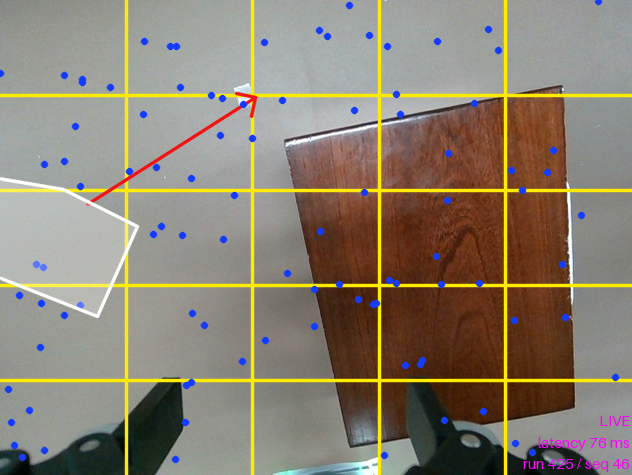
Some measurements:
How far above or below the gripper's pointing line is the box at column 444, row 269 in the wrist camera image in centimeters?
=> 1.7 centimetres up
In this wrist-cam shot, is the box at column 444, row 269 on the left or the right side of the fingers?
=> right
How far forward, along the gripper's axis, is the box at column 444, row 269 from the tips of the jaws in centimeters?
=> 21.5 centimetres
